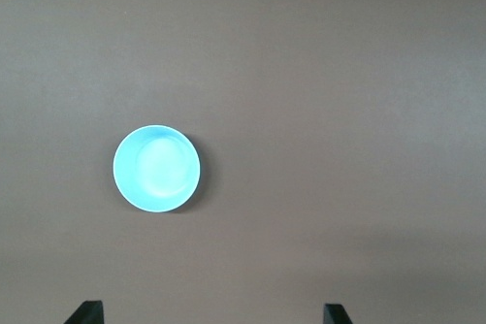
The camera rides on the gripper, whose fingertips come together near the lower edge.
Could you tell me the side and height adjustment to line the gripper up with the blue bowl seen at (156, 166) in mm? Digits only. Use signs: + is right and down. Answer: [-112, -27]
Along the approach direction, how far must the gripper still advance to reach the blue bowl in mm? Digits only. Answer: 399
